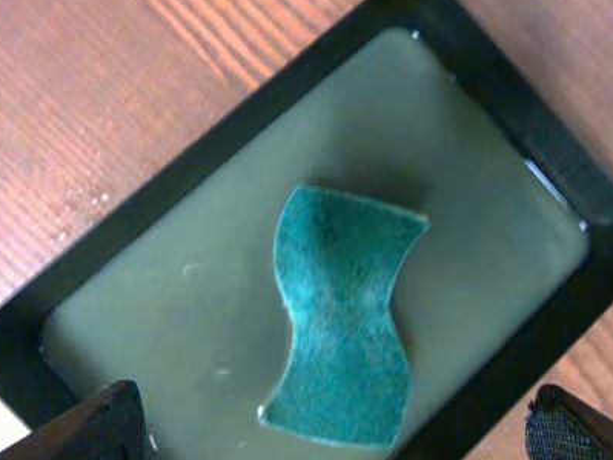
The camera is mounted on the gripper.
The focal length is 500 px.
Question: Depth reading at the teal sponge at pixel (341, 317)?
Answer: 23.2 cm

Question: Is the gripper lined up with the teal sponge at pixel (341, 317) to within 3 cm?
Answer: no

